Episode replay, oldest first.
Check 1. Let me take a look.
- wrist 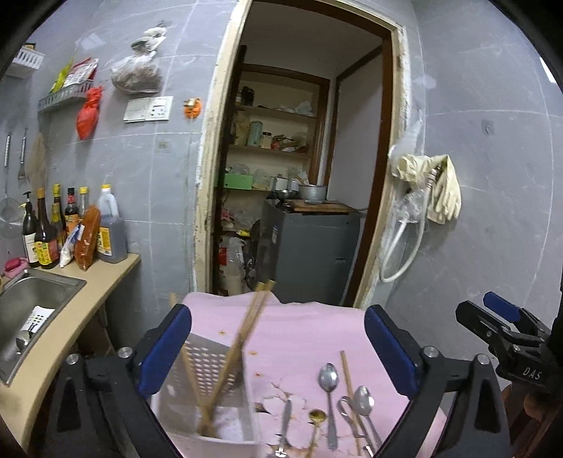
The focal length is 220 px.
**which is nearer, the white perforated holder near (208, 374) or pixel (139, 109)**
The white perforated holder near (208, 374) is the nearer one.

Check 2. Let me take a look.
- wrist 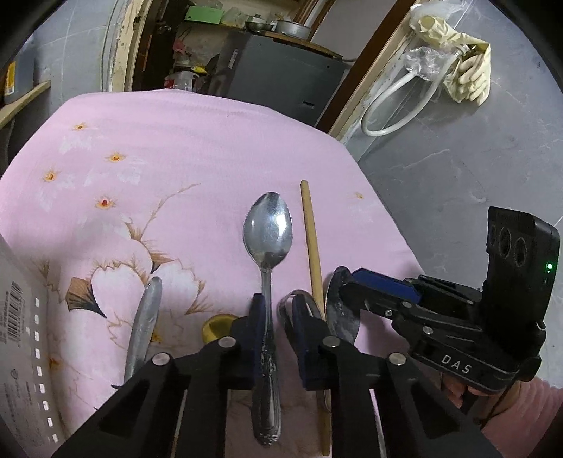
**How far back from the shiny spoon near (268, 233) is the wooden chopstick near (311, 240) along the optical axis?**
Around 0.030 m, I think.

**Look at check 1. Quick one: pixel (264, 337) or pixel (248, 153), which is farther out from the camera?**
Pixel (248, 153) is more distant.

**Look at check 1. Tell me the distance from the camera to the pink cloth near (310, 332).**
I'd say 0.440 m.

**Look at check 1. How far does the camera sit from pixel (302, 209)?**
About 1.137 m.

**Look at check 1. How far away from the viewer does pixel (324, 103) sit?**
Roughly 1.659 m.

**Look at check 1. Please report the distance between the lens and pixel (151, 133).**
0.540 m.

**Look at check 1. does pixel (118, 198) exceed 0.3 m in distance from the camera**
Yep

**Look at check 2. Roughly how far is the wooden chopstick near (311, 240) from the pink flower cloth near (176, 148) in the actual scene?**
Roughly 0.145 m in a straight line.

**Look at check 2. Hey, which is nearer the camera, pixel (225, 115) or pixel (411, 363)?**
Pixel (411, 363) sits closer.

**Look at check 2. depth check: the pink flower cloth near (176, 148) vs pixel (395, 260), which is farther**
Pixel (395, 260) is further.

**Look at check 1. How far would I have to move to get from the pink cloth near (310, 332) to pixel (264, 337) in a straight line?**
They're about 0.104 m apart.

